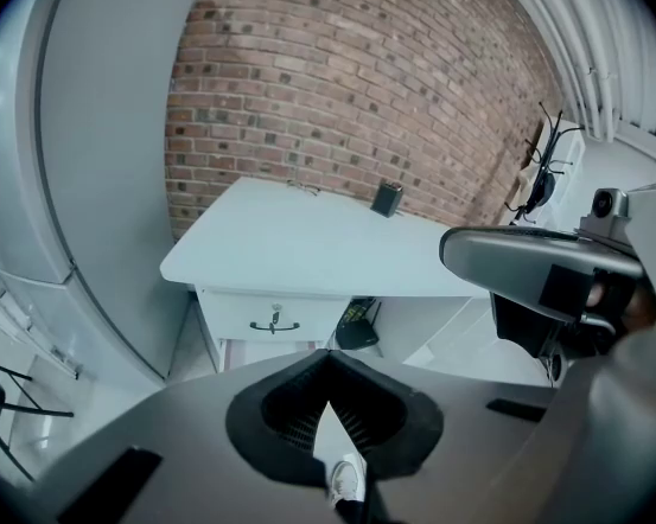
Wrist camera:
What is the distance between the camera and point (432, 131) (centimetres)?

Its depth is about 68.7 centimetres.

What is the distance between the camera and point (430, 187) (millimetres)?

That's 886 millimetres.

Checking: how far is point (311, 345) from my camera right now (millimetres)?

The depth is 582 millimetres.

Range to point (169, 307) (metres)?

Roughly 0.648 metres from the viewpoint.

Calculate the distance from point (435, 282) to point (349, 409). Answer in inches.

About 15.8 inches, straight-line.

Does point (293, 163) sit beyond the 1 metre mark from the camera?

Nope

